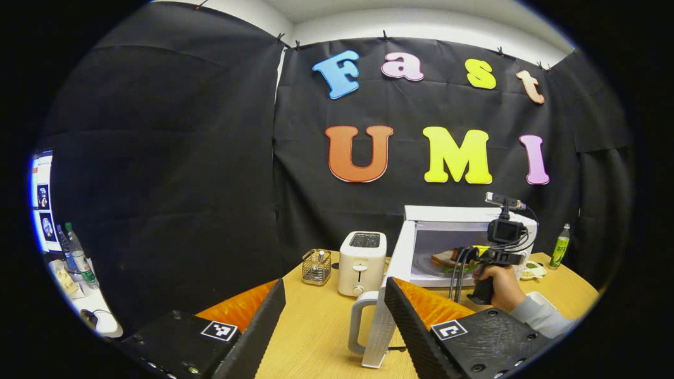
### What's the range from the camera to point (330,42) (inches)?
38.4 inches

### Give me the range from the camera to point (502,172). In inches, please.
29.2 inches

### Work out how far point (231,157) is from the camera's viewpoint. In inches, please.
31.7 inches

